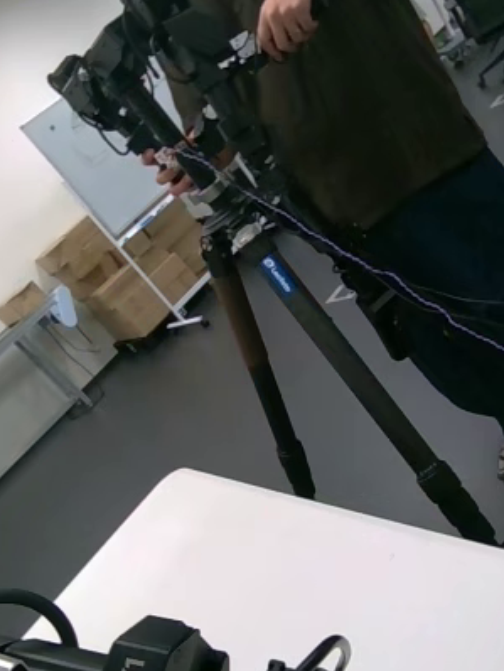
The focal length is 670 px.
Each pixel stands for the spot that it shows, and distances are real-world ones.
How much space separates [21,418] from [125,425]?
132.6 cm

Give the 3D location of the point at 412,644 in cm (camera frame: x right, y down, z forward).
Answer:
(13.5, 26.2, 53.4)

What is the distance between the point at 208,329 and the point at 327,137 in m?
3.612

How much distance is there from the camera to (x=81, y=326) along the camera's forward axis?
558.3cm

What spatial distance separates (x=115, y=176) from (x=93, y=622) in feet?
14.227

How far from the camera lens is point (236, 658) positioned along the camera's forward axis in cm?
66.2

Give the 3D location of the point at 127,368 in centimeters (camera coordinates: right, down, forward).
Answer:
(-99.8, 27.4, 541.9)

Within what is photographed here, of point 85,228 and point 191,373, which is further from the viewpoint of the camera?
point 85,228

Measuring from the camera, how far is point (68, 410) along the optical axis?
538.1 centimetres

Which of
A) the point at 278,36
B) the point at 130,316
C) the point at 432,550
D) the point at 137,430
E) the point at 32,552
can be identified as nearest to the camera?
the point at 432,550

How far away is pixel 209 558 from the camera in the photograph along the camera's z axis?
2.796 ft

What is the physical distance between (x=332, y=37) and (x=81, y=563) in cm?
262.6

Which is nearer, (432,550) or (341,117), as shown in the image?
(432,550)

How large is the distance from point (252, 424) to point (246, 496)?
2127 mm

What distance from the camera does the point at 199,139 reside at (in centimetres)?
89.4

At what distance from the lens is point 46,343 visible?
17.778 feet

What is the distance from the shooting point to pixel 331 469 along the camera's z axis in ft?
7.710

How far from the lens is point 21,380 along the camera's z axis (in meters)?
5.200

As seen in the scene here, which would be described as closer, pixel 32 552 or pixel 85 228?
pixel 32 552

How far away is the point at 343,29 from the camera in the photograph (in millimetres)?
1119

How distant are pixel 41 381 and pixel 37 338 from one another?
36.4 cm

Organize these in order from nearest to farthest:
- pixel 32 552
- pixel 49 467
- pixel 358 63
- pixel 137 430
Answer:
pixel 358 63, pixel 32 552, pixel 137 430, pixel 49 467

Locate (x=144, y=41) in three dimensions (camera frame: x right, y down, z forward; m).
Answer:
(-0.128, -0.352, 0.832)
